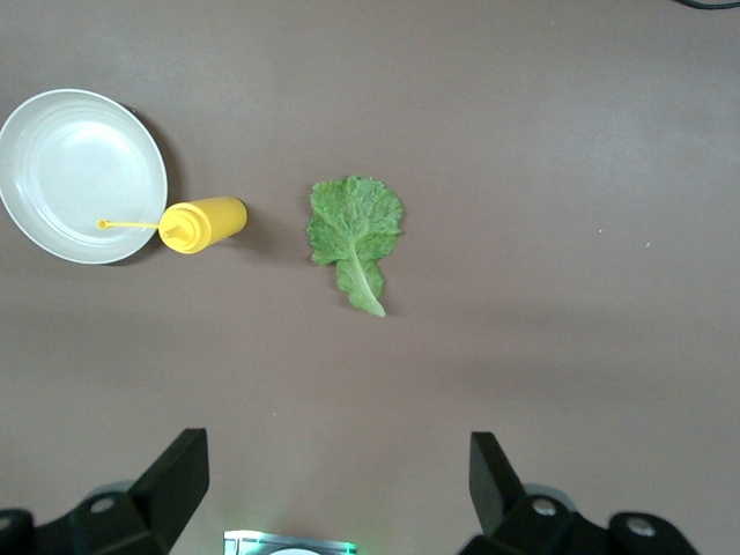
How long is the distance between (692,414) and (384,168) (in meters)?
0.541

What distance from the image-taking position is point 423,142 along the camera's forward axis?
1.747 ft

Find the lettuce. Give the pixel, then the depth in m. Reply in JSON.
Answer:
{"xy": [356, 227], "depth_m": 0.536}

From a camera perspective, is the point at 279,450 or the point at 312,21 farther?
the point at 279,450

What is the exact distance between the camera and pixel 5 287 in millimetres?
572

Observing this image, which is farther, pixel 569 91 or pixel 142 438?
pixel 142 438

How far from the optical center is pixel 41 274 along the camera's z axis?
0.568 meters

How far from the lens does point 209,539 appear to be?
26.00 inches

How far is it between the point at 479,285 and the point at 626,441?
1.036ft

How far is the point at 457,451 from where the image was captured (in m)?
0.627

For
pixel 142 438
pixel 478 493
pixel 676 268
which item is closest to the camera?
pixel 478 493

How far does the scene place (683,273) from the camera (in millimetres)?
569

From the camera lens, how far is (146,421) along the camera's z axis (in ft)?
2.021

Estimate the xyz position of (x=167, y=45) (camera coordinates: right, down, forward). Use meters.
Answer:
(-0.236, -0.268, 0.507)

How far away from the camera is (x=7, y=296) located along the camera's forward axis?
57.4 cm

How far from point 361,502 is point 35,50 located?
706 mm

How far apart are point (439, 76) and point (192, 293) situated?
40.4 cm

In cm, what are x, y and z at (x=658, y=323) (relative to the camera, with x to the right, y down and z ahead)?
(37.6, 5.7, 58.4)
